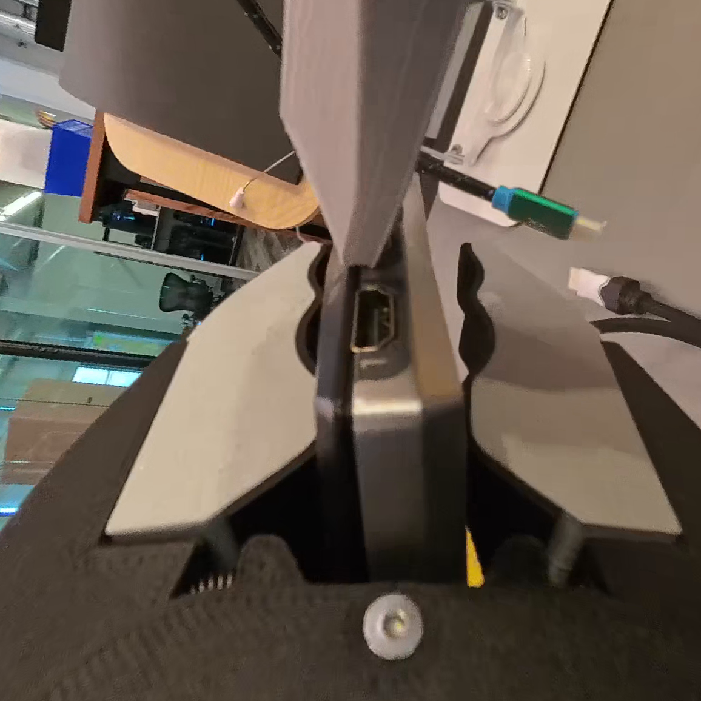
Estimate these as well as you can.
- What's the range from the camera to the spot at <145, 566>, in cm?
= 6.4
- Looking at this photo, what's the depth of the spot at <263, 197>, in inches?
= 14.7
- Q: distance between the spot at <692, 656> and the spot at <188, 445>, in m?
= 0.065
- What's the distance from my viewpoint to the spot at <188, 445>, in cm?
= 7.7
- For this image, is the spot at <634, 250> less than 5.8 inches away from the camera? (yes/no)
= no
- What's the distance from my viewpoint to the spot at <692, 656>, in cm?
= 4.8
